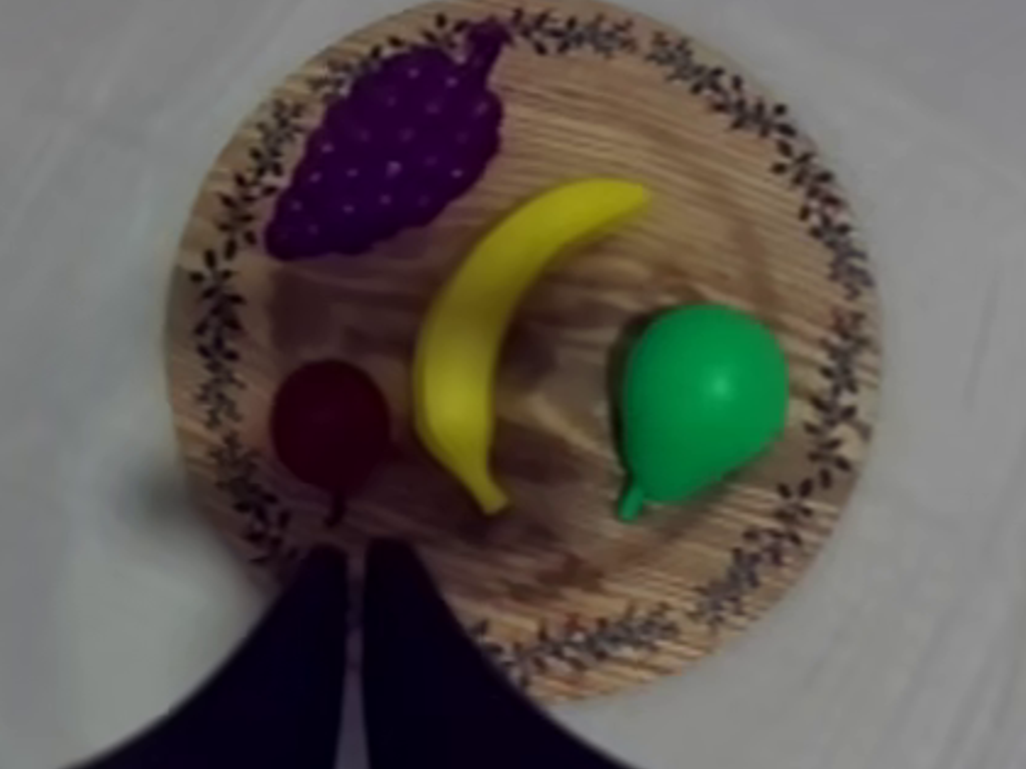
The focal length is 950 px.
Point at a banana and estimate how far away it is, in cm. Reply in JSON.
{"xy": [455, 350], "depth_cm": 36.4}
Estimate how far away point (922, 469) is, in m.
0.374
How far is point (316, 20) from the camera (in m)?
0.419
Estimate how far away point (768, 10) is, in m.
0.401
